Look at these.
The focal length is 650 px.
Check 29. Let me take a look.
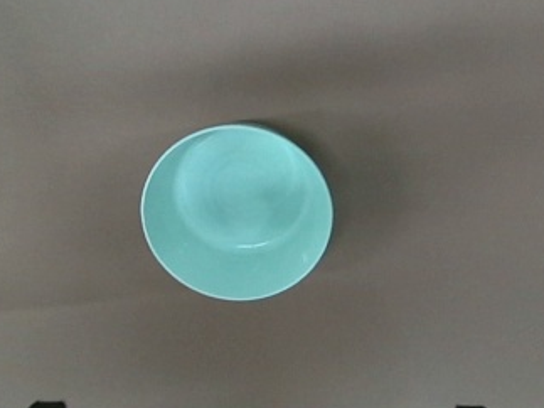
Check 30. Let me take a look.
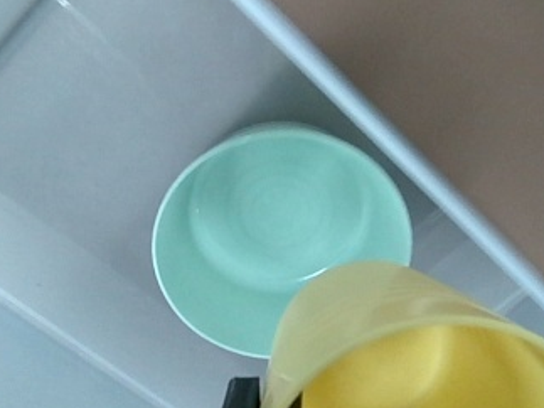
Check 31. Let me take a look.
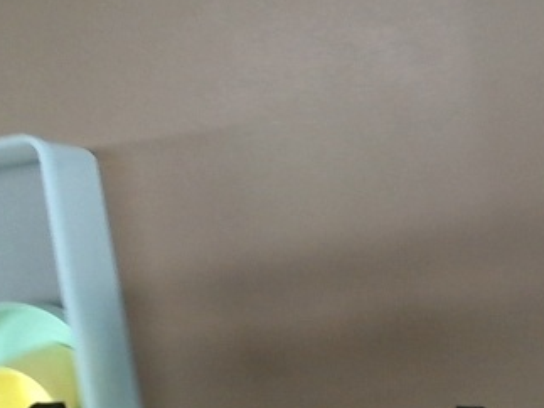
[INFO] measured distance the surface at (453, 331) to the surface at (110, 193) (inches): 11.1
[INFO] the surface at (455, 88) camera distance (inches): 18.5
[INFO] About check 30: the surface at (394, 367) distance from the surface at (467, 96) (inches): 6.3
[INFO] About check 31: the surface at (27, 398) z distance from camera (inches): 17.3
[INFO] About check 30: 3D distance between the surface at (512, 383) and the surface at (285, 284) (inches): 7.6
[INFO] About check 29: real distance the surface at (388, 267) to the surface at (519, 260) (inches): 3.8
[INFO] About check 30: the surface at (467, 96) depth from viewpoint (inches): 12.7
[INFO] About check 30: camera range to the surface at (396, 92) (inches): 12.6
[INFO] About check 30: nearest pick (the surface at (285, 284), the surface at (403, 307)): surface at (403, 307)
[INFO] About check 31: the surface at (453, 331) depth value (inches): 19.3
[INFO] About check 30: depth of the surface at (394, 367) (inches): 8.6
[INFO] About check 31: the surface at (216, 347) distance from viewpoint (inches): 20.3
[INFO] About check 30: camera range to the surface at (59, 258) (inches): 14.3
